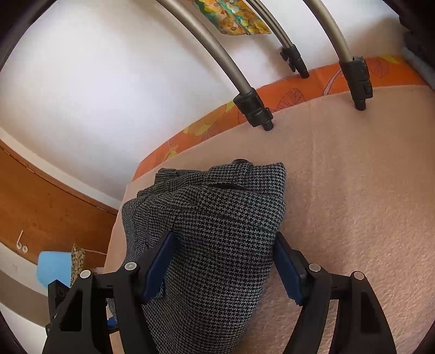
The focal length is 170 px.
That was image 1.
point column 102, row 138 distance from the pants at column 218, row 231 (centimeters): 51
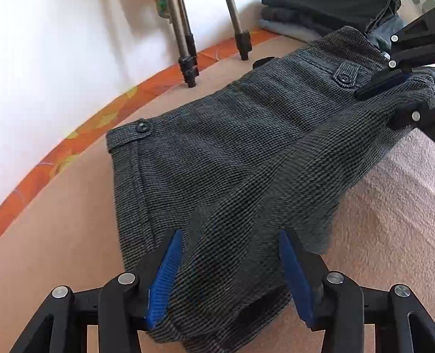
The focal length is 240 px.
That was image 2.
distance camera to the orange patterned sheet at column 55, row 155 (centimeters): 33
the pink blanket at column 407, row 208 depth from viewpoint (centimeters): 17
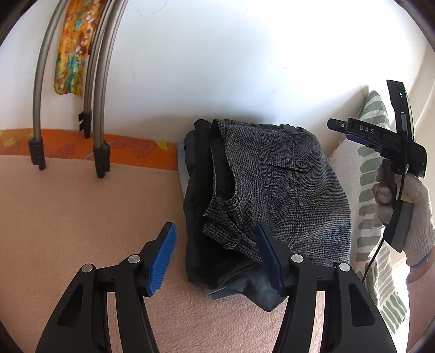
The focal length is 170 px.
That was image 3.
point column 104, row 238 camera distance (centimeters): 16
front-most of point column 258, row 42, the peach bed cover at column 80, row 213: peach bed cover at column 80, row 213
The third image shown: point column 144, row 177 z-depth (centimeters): 25
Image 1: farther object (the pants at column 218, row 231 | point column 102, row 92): point column 102, row 92
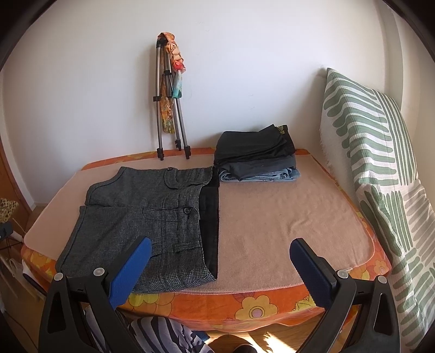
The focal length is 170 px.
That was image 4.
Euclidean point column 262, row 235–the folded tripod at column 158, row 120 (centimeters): 51
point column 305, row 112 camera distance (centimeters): 61
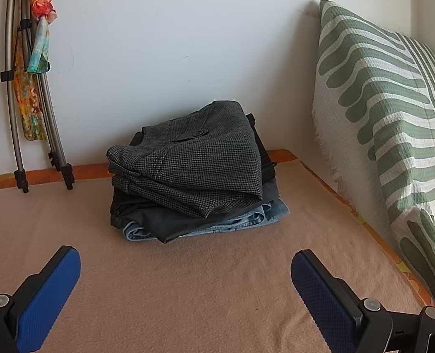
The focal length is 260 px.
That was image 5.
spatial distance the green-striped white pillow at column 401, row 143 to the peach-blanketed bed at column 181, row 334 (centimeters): 47
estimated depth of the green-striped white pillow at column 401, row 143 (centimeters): 38
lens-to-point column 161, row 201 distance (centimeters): 34
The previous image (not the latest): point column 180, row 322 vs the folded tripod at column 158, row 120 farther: folded tripod at column 158, row 120
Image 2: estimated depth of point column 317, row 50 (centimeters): 28
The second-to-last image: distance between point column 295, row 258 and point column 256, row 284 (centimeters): 20
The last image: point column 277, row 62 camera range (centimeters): 56
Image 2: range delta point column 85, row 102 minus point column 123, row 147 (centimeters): 10
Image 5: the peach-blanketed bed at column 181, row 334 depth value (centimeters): 23
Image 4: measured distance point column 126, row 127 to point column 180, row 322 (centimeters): 75
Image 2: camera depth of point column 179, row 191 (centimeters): 22
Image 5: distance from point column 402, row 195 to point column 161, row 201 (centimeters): 41
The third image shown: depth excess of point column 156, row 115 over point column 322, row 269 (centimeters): 24
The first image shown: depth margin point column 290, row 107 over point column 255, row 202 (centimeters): 5
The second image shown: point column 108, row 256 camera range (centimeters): 21
